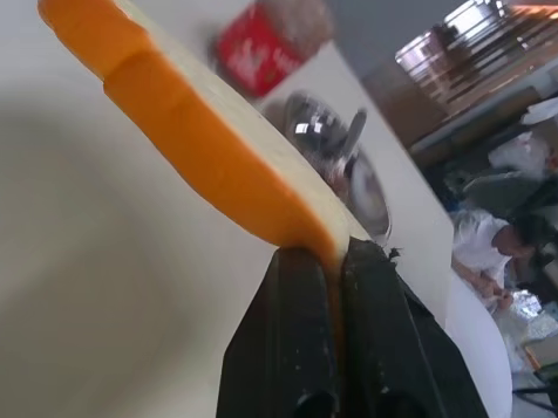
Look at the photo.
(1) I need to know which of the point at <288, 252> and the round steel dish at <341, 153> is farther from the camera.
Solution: the round steel dish at <341, 153>
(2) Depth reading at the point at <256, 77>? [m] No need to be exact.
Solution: 0.34m
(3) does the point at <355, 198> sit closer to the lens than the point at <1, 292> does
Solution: no
